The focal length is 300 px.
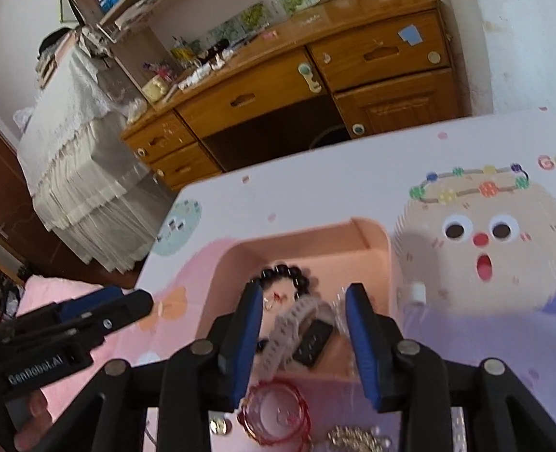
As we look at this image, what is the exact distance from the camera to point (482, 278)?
0.639 ft

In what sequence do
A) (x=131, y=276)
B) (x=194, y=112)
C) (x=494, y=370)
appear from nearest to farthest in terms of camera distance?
(x=494, y=370)
(x=194, y=112)
(x=131, y=276)

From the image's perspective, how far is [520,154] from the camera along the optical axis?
229 mm

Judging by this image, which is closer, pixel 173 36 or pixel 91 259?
pixel 173 36

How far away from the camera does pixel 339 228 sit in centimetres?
25.1

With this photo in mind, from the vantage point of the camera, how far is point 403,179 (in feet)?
0.979

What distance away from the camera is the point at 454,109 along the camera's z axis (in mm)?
652

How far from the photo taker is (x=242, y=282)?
1.021 ft

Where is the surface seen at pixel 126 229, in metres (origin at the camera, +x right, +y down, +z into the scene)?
(-0.863, 0.026, 1.517)

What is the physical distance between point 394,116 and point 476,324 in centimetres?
69.2

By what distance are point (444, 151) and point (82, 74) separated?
1.377m

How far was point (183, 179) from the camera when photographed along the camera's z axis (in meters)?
1.188

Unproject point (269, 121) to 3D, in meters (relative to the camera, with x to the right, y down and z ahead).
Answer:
(-0.045, -0.476, 1.296)

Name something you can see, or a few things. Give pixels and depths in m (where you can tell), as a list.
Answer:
- black bead bracelet [286, 271]
- pale watch strap [286, 335]: 0.199 m
- peach tray [303, 241]: 0.278 m
- red bead bracelet [274, 410]

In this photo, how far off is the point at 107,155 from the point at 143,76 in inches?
15.21

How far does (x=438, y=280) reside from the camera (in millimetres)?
216

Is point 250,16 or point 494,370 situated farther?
point 250,16

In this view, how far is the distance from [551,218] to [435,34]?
56.2 cm
